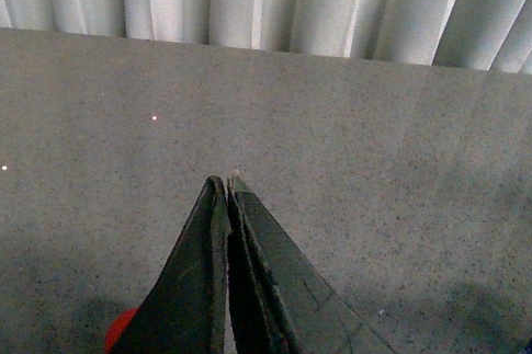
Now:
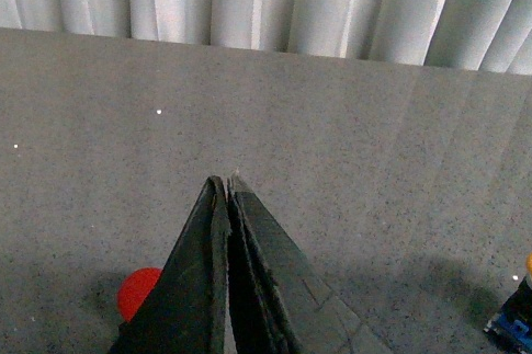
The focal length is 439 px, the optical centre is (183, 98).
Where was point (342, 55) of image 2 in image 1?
[347, 55]
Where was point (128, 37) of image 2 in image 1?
[123, 37]
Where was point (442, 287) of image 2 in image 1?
[460, 315]
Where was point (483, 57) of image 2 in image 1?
[494, 57]
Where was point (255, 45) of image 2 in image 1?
[255, 45]
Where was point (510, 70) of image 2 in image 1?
[523, 70]
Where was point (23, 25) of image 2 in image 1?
[13, 24]
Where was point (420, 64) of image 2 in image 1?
[428, 64]
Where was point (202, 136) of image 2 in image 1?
[200, 144]
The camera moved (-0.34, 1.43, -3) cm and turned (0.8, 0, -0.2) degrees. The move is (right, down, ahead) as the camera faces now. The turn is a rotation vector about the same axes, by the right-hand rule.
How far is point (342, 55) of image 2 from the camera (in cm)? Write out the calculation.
In image 1: (347, 55)
Lens distortion: small
With the camera's turn undone = (347, 55) rotated by (-0.8, 0, 0.2) degrees = (347, 62)
Shift in y = 62 − 55 = 7 px, too small to triangulate
Depth by eye ≈ 70.4 cm
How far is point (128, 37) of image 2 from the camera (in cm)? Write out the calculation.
In image 1: (123, 37)
Lens distortion: small
With the camera's turn undone = (123, 37) rotated by (-0.8, 0, 0.2) degrees = (123, 43)
Shift in y = 43 − 37 = 6 px, too small to triangulate
Depth by eye ≈ 75.0 cm
